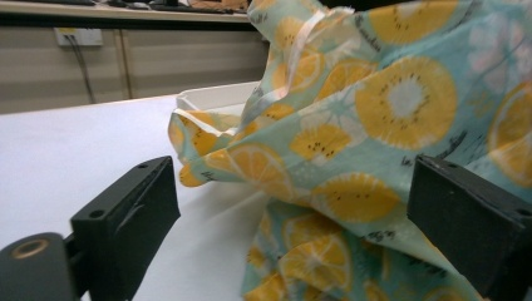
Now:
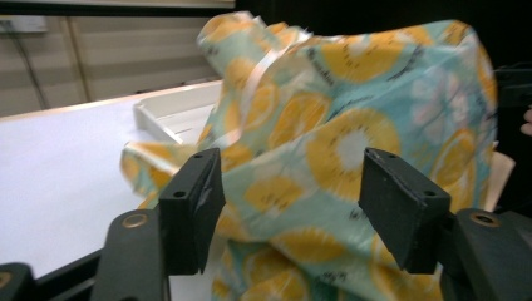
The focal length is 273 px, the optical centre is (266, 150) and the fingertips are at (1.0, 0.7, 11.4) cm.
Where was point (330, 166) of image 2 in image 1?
[380, 113]
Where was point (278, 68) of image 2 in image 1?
[323, 38]
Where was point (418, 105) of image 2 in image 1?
[477, 53]
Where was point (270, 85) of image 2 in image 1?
[316, 55]
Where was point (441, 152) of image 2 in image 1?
[503, 102]
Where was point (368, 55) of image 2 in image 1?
[419, 14]
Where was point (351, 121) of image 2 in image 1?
[403, 69]
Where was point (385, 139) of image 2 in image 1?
[440, 87]
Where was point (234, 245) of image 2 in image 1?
[273, 209]
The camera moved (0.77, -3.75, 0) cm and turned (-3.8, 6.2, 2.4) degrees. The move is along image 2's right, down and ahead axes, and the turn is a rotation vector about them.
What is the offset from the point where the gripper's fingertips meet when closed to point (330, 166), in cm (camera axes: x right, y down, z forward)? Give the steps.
Same point in image 1: (380, 113)
Lens distortion: small
With the camera's turn undone = (380, 113) rotated by (3.8, -6.2, -2.4) degrees = (346, 92)
Disparity in y = 92 − 166 = -74 px
Pixels from centre = 92 − 150 = -58 px
Depth = (focal length × move down − pixels from centre × move ahead) ÷ disparity = (273 × (-3.75) − (-58) × 0) ÷ (-74) = (-1023.75 − 0) ÷ (-74) = -1023.75 ÷ (-74) = 13.8 cm
Right of the camera = (x − centre x) × depth ÷ focal length = (330 − 266) × 13.8 ÷ 273 = 3.2 cm
Down from the camera = (y − centre y) × depth ÷ focal length = (166 − 150) × 13.8 ÷ 273 = 0.8 cm
From the fingertips = (right, down, depth) − fingertips = (3.2, 0.8, 13.8) − (1.0, 0.7, 11.4) = (2.2, 0.1, 2.4) cm
Is that point where the fingertips would close? no
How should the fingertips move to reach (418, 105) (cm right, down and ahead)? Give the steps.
Same point in image 1: (477, 53)
Lens distortion: small
With the camera's turn undone = (477, 53) rotated by (3.8, -6.2, -2.4) degrees = (434, 32)
Disparity in y = 32 − 105 = -73 px
Pixels from centre = 32 − 150 = -118 px
Depth = (focal length × move down − pixels from centre × move ahead) ÷ disparity = (273 × (-3.75) − (-118) × 0) ÷ (-73) = (-1023.75 − 0) ÷ (-73) = -1023.75 ÷ (-73) = 14.0 cm
Right of the camera = (x − centre x) × depth ÷ focal length = (418 − 266) × 14.0 ÷ 273 = 7.8 cm
Down from the camera = (y − centre y) × depth ÷ focal length = (105 − 150) × 14.0 ÷ 273 = -2.3 cm
From the fingertips = (right, down, depth) − fingertips = (7.8, -2.3, 14.0) − (1.0, 0.7, 11.4) = (6.8, -3.0, 2.6) cm
Is that point where the fingertips would close? no
